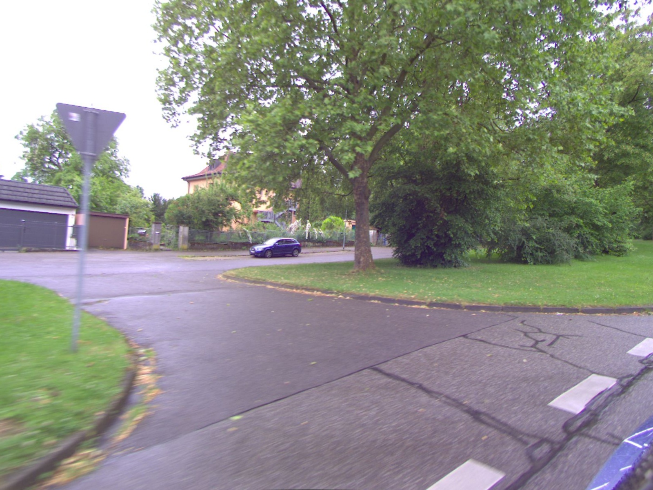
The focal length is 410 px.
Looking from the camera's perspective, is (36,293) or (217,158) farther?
(217,158)

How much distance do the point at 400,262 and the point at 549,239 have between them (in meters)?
8.59

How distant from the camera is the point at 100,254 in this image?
24.7 m

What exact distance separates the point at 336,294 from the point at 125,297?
570 cm

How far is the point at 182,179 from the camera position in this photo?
50.1 m

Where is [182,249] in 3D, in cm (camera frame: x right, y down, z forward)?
(-1080, 31, 3004)

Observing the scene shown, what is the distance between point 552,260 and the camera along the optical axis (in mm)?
21956

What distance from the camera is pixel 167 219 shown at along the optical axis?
3276 centimetres

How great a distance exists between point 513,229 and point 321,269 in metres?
11.4

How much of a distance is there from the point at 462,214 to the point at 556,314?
1006cm

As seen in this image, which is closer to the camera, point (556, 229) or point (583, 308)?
point (583, 308)

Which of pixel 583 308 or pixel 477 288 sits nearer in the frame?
pixel 583 308

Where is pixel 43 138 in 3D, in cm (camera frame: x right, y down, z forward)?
(-3303, -1195, 4606)

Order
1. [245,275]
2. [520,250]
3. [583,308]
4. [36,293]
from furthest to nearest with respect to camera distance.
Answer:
1. [520,250]
2. [245,275]
3. [36,293]
4. [583,308]

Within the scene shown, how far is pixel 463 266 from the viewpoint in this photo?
18926 mm

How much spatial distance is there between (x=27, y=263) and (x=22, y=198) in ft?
34.7

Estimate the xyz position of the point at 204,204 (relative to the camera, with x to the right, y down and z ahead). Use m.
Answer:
(-9.48, -3.00, 31.06)

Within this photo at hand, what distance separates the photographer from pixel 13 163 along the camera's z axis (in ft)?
157

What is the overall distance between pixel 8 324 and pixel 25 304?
2.50 metres

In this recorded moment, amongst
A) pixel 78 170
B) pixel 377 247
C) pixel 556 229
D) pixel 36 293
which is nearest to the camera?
pixel 36 293

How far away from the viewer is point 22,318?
22.4 feet

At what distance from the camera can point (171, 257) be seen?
2530 centimetres

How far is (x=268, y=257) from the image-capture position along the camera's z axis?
29.4m
